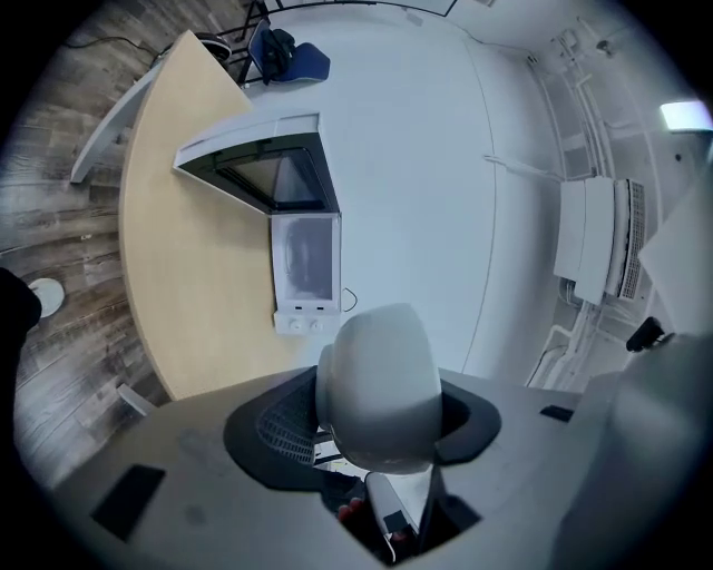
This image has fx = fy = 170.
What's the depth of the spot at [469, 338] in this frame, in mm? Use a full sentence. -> The spot at [469, 338] sits 1271 millimeters from the camera.
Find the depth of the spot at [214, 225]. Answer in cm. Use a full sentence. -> From where the picture was taken, the spot at [214, 225] is about 27.0 centimeters away.
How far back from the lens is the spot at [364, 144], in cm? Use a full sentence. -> From the lens, the spot at [364, 144] is about 86.7 centimeters away.
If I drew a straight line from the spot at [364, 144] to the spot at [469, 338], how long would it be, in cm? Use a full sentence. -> In the real scene, the spot at [364, 144] and the spot at [469, 338] are separated by 168.5 centimeters, point to point.
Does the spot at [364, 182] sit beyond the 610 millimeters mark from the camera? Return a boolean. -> true
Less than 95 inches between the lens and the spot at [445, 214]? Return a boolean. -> true
